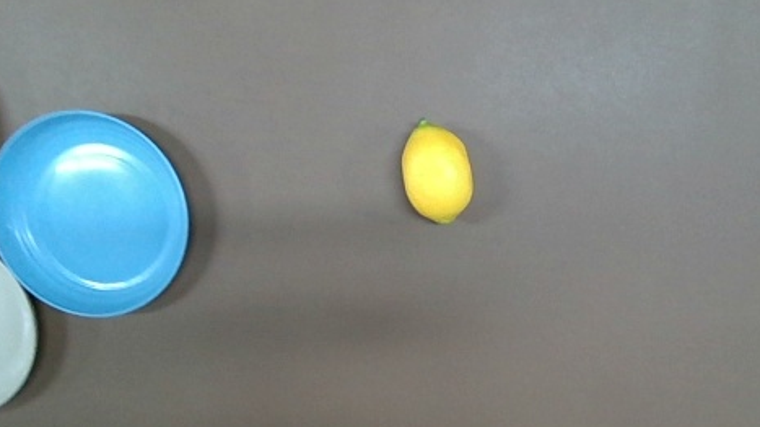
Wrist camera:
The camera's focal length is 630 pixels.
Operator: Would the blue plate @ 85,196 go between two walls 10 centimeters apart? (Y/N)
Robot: N
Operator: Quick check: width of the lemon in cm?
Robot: ~5.9 centimeters
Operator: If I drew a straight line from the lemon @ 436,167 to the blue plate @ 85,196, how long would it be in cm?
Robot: ~35.0 centimeters
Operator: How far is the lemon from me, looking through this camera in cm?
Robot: ~53.2 centimeters
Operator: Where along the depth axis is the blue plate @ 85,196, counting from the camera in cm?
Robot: ~60.8 centimeters
